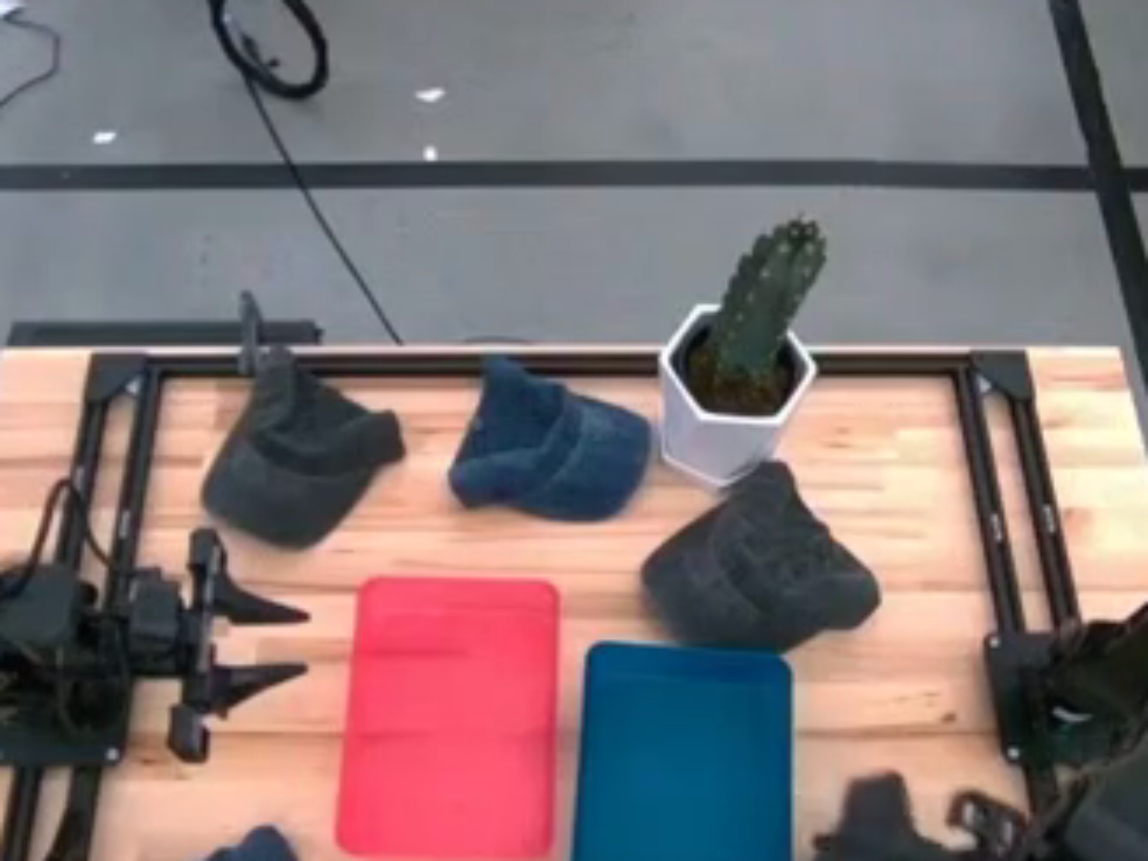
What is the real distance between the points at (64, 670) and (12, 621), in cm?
8.8
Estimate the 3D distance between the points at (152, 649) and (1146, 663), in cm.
74.9
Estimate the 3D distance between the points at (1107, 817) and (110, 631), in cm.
69.0
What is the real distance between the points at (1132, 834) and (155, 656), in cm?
65.0
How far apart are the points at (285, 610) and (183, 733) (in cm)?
12.3
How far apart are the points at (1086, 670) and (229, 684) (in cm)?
67.3
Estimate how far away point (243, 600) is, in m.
0.882
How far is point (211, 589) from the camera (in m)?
0.891
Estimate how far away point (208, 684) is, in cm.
83.8
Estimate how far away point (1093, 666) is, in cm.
88.9
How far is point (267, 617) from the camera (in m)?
0.894
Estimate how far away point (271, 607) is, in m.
0.885
